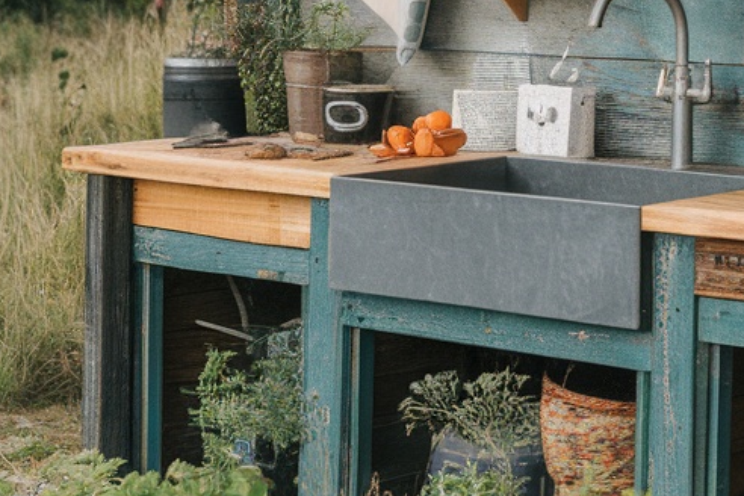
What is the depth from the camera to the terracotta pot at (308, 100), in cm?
586.7
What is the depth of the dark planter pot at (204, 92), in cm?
603.9
